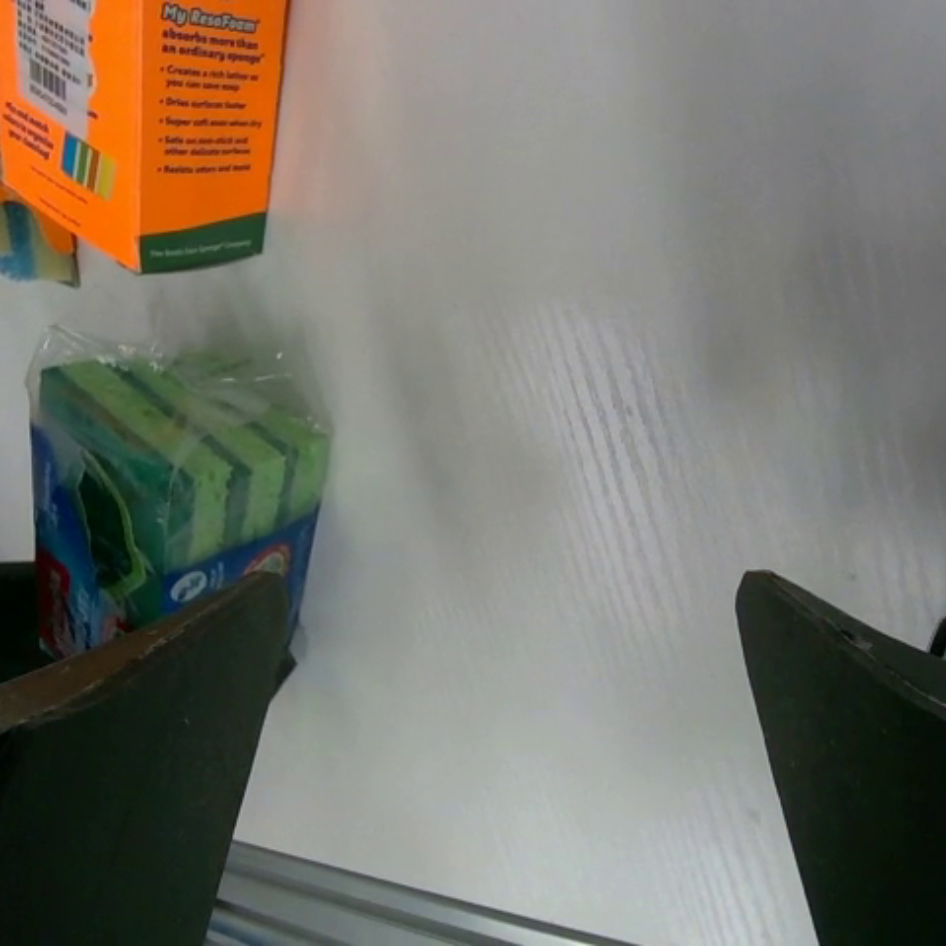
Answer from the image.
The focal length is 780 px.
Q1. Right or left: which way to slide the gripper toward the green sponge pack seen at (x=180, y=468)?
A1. Left

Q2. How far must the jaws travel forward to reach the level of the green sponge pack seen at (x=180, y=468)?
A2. Around 6cm

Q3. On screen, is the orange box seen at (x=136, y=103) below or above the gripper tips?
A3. Above

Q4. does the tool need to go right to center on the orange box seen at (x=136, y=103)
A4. No

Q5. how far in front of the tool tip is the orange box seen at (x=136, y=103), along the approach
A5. Around 12cm

